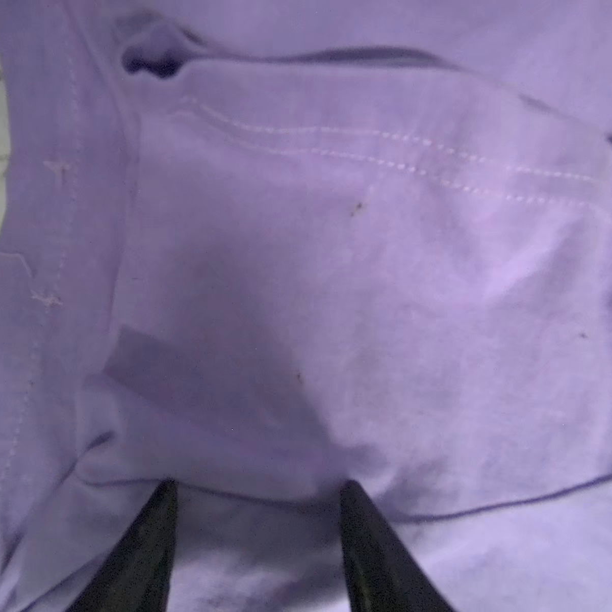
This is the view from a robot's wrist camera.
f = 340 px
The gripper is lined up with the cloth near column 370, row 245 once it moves 1.2 inches to the right and 2.4 inches up.
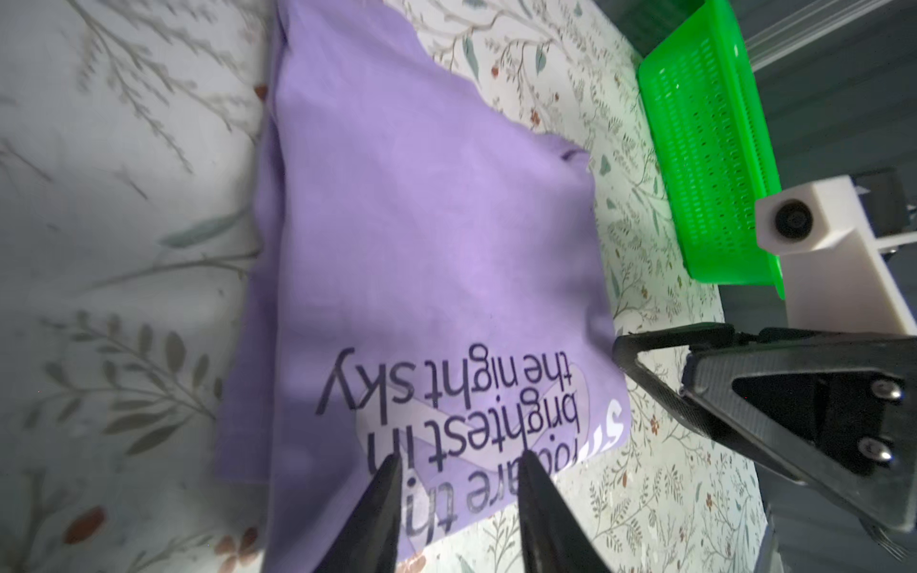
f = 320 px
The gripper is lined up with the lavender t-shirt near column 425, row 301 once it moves 0.5 inches to the left and 0.9 inches up.
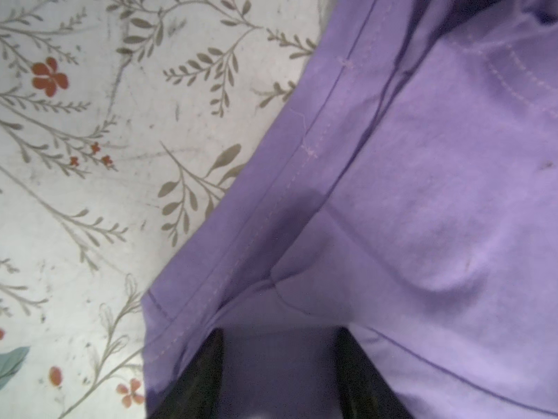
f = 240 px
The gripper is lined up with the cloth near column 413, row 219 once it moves 2.1 inches to the right and 1.7 inches up.
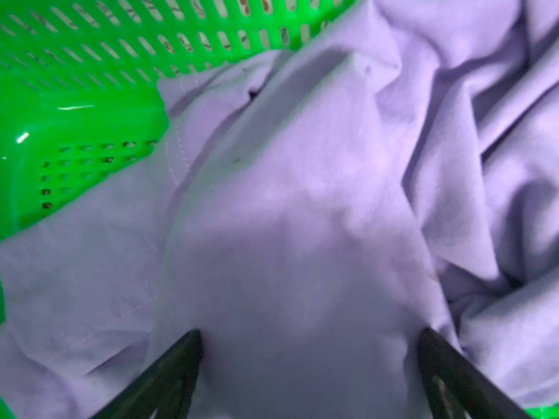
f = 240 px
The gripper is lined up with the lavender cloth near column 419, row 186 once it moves 1.5 inches to the right and 2.3 inches up.
